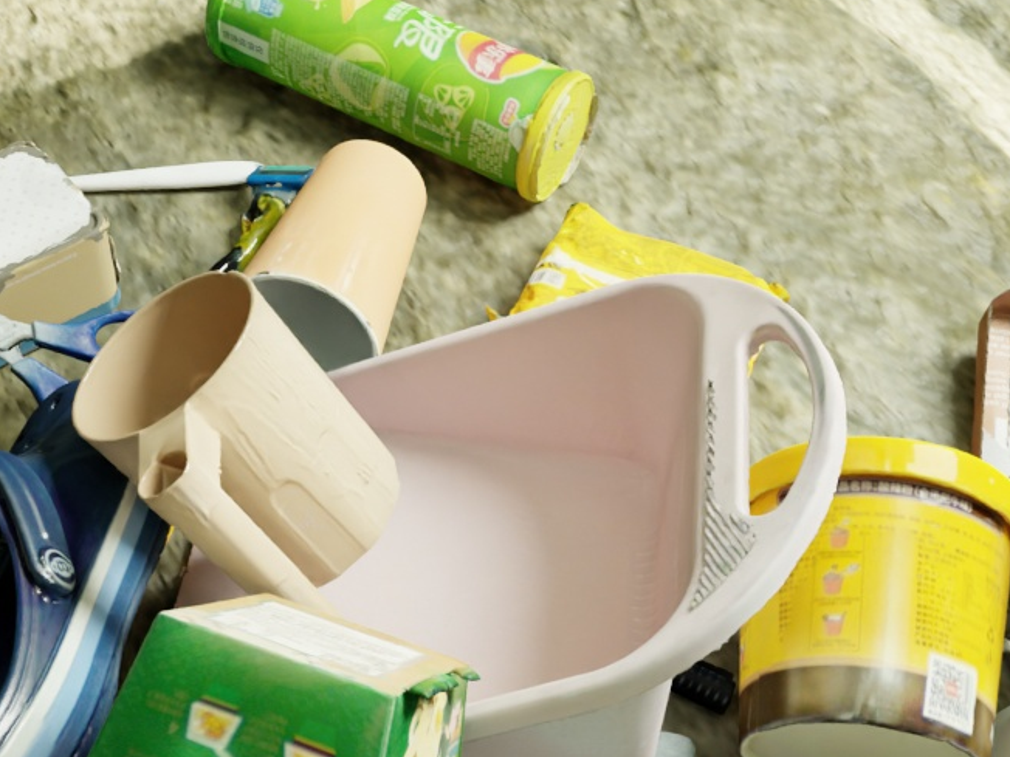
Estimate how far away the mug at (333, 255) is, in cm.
69.6
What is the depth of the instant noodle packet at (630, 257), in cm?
70.1
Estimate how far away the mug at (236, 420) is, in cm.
53.4
